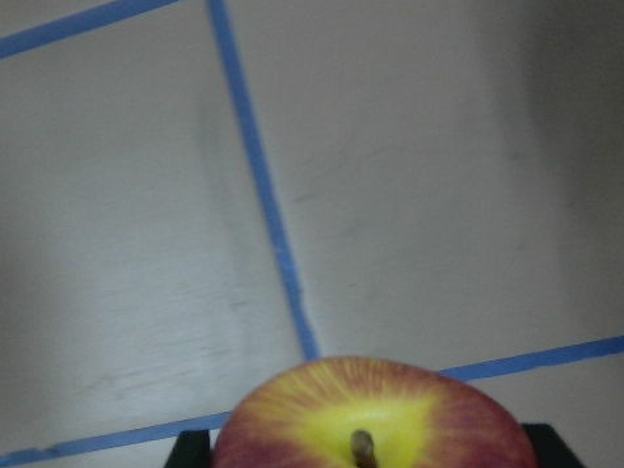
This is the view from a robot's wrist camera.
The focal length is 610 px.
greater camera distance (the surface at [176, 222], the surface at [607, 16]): The surface at [176, 222].
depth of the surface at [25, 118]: 33.2 centimeters.
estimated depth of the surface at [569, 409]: 34.2 centimeters.
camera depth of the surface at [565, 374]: 33.7 centimeters.
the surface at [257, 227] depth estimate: 33.4 centimeters.
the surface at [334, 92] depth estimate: 31.0 centimeters.
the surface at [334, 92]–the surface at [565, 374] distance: 20.0 centimeters.
